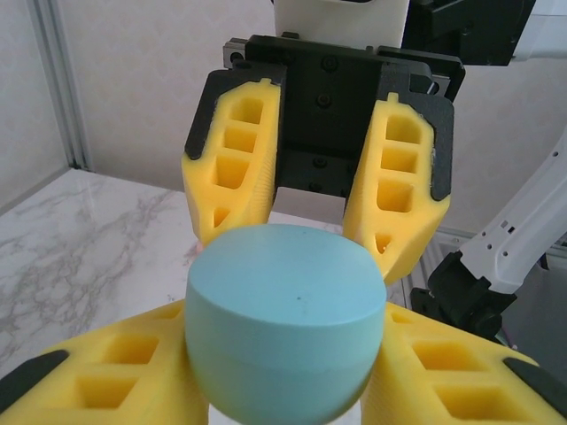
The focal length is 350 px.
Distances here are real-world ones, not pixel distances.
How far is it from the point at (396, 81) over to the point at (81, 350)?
11.6 cm

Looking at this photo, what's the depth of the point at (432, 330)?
6.9 cm

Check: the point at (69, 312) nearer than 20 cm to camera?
No

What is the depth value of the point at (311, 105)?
14.3 cm

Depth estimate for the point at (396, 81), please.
11.7 cm

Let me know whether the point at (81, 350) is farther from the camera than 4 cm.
Yes

